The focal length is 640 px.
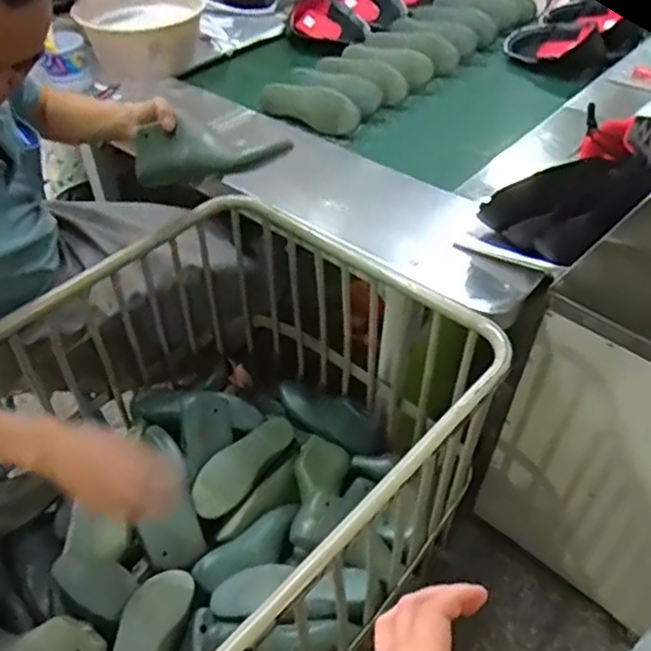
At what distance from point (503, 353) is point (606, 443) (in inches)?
13.87

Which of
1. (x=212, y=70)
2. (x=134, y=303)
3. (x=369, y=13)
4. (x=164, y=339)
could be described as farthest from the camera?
(x=369, y=13)

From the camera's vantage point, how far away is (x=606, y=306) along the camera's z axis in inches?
40.10

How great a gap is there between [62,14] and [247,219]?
0.698 metres

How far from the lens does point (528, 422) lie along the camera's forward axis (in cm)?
116.9

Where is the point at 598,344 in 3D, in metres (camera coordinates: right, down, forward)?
(0.403, 0.030, 0.964)

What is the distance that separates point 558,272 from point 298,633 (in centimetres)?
64.1

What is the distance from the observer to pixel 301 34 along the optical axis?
1630 mm

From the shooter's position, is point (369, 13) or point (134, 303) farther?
point (369, 13)

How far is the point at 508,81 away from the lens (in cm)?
154.2

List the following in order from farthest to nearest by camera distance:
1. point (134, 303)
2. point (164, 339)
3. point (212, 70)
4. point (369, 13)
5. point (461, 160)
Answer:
point (369, 13) → point (212, 70) → point (461, 160) → point (164, 339) → point (134, 303)

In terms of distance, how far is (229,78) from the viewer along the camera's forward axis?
155.5 cm

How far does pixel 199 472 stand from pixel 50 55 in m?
0.914

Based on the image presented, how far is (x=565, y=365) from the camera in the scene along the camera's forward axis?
40.61 inches

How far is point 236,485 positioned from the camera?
111.5 cm

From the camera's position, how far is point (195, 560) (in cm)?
101.7

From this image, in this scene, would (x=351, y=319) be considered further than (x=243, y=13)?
No

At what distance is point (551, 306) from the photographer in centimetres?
100.4

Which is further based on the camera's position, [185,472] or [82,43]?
[82,43]

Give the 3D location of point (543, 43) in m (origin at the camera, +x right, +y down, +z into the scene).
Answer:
(0.527, -0.683, 1.618)

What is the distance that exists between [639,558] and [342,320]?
0.686 metres

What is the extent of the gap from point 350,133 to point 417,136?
0.485 feet

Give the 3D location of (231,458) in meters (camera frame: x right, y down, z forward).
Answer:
(-0.170, 0.240, 1.128)
